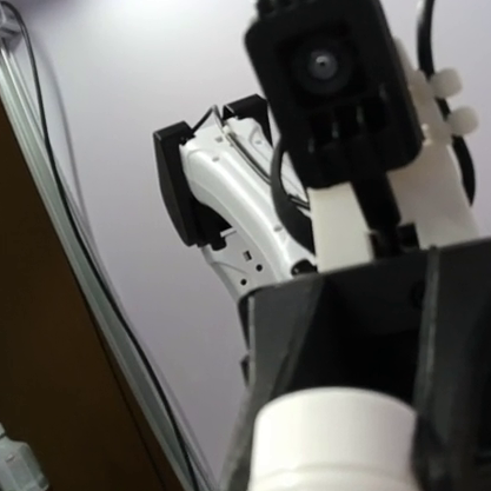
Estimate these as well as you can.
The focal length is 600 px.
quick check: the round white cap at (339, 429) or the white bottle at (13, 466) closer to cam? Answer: The round white cap
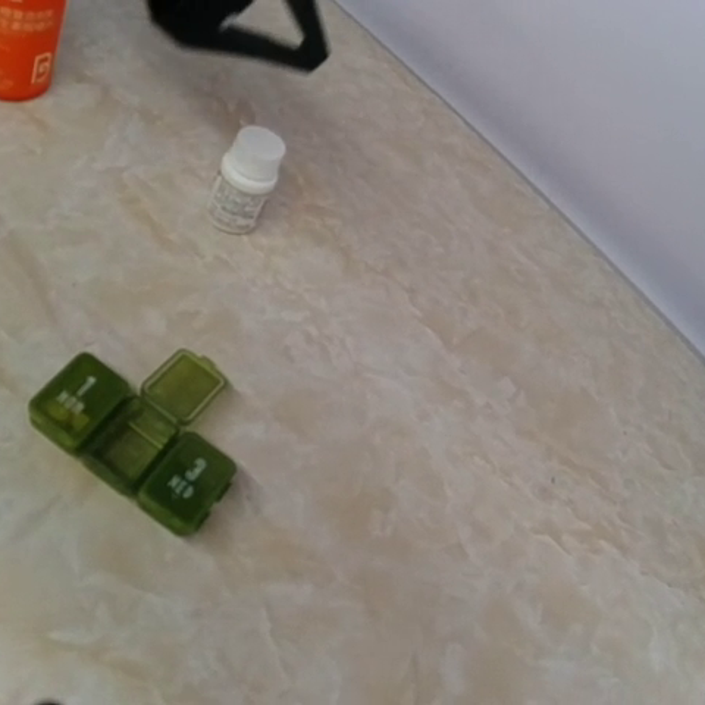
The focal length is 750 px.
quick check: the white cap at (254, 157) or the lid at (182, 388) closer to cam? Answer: The lid
